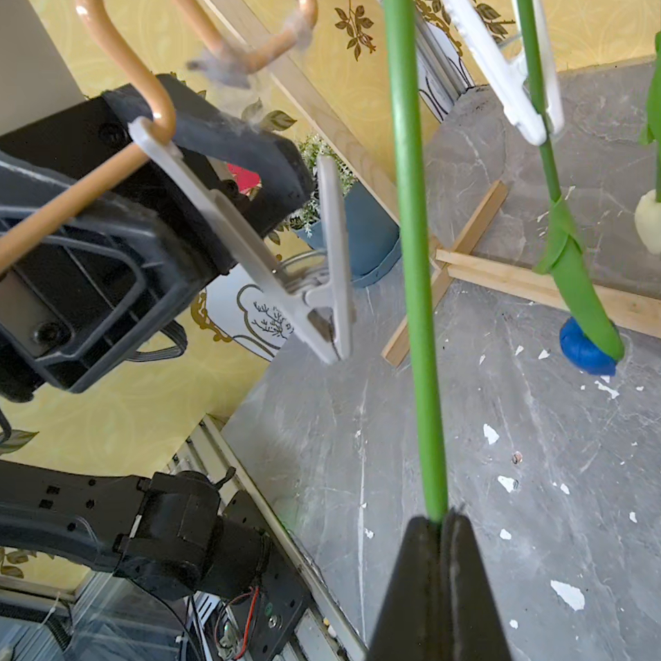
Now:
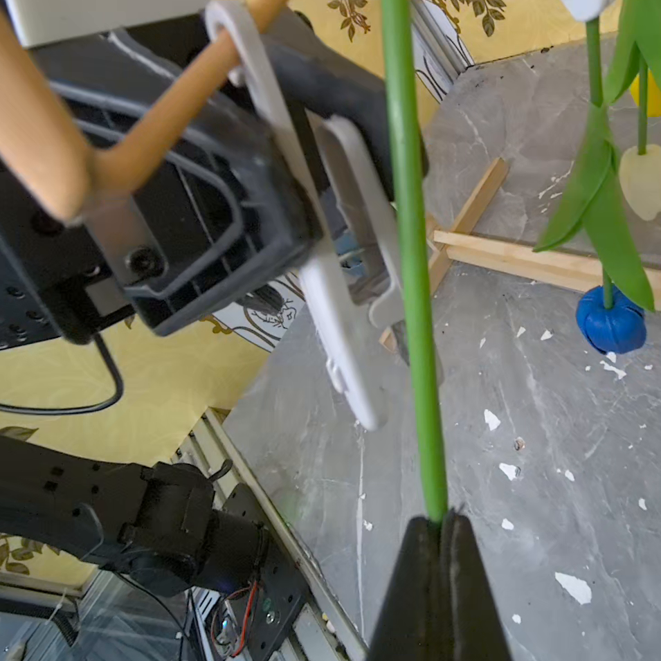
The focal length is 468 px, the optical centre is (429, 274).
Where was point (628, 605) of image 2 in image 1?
[618, 611]
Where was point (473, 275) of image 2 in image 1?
[473, 293]
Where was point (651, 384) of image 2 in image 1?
[642, 404]
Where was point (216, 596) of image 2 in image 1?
[217, 601]
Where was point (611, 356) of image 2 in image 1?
[603, 376]
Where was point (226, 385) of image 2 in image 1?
[225, 393]
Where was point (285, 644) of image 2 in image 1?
[286, 648]
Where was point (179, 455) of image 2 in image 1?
[176, 462]
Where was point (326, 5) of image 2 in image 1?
[334, 26]
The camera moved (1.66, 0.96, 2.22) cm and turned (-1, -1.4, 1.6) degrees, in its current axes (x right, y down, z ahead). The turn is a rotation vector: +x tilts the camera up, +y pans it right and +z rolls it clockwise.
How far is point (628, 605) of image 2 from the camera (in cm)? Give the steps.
Same point in image 1: (618, 611)
Lens distortion: small, but non-square pixels can throw off triangulation
Depth by eye ≈ 28.7 cm
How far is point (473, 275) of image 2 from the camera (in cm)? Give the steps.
Same point in image 1: (473, 293)
Lens distortion: small
Corrected for the turn = (473, 293) rotated by (1, 1.4, -1.6) degrees = (485, 283)
Parallax in x = 485 − 473 = 12 px
Pixels from centre = 485 − 429 = 56 px
Depth = (focal length × move right − pixels from centre × move ahead) / parallax = (468 × 1.66 − 56 × 2.22) / 12 = (776.88 − 124.32) / 12 = 652.56 / 12 = 54.4 cm
